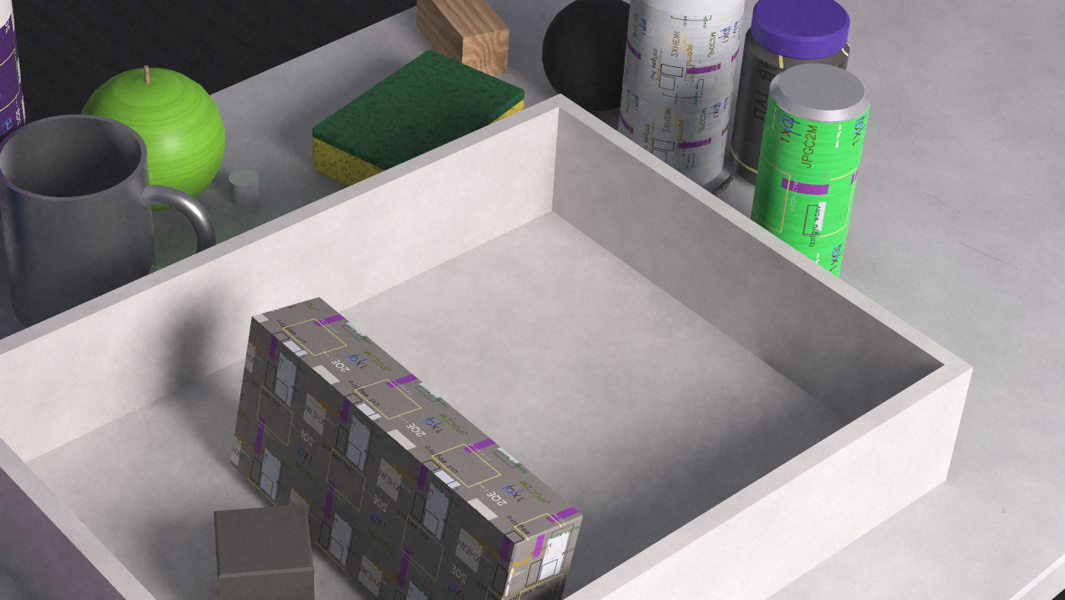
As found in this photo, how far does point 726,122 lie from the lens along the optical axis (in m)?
1.236

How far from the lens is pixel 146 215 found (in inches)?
42.96

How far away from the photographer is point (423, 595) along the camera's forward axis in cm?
92.9

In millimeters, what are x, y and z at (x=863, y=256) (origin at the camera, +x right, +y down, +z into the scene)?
(190, -25, 1199)

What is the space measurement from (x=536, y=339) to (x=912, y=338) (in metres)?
0.208

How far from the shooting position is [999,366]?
1.128 metres

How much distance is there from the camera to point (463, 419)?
0.941 metres

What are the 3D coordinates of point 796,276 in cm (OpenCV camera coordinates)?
(13.5, -1.2, 106.9)

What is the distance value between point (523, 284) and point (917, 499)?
253mm

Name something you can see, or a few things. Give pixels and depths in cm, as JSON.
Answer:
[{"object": "block", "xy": [264, 553], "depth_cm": 92.9}, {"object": "ball", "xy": [588, 52], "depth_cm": 125.5}]

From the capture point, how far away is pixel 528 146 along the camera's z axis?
1.168 meters

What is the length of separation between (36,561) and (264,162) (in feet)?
1.221

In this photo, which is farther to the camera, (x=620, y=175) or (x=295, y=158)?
(x=295, y=158)

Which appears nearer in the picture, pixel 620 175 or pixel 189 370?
pixel 189 370

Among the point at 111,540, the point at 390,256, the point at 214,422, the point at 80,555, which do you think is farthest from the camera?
the point at 390,256

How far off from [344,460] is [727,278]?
264 millimetres

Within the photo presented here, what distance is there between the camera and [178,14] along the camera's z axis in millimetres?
2921

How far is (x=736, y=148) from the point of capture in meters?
1.241
